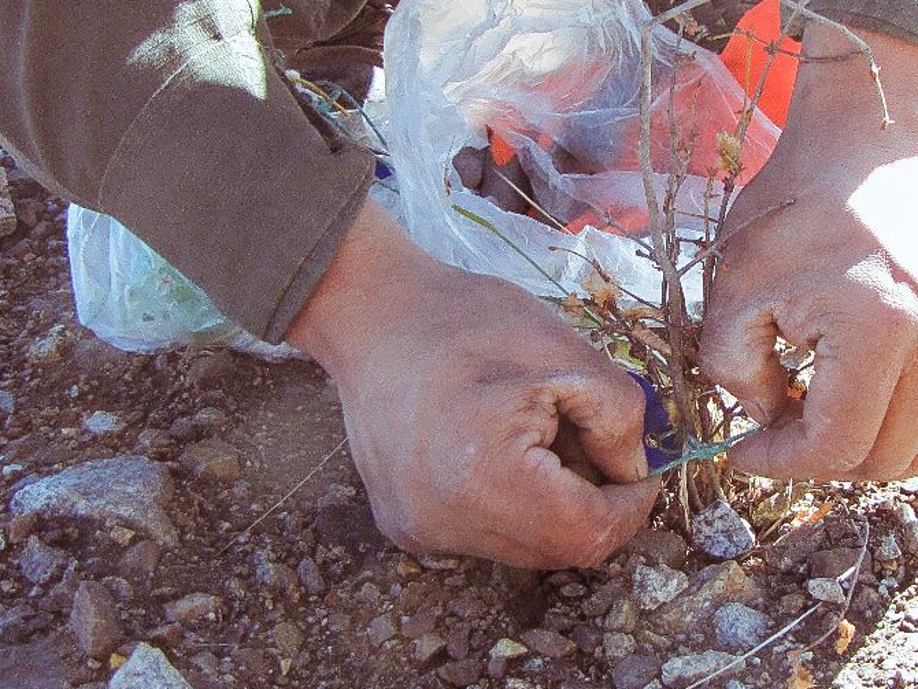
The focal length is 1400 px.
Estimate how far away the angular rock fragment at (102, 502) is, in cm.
52.8
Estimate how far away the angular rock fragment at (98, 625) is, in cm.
47.2
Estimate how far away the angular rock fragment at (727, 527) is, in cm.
52.8
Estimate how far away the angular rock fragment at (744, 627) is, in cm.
49.4
